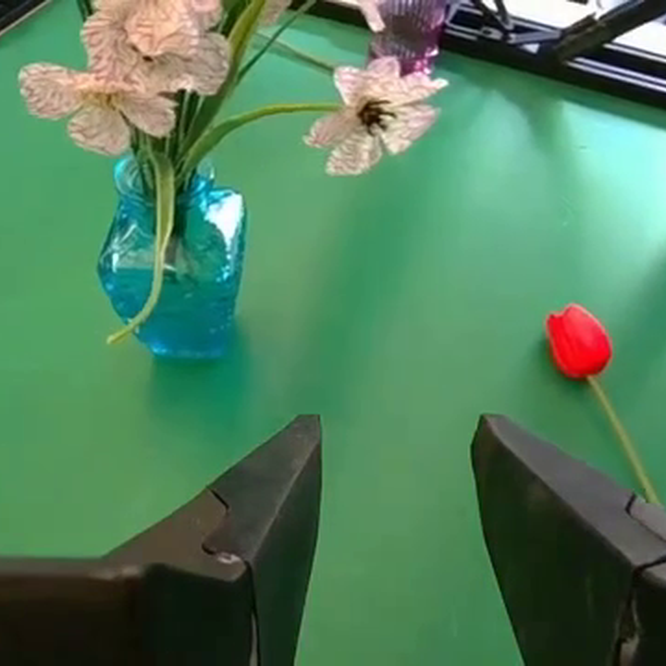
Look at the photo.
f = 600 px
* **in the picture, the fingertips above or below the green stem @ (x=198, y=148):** Below
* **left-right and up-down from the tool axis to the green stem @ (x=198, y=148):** Left: 67 millimeters, up: 44 millimeters
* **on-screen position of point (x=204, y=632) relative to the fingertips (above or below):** Below
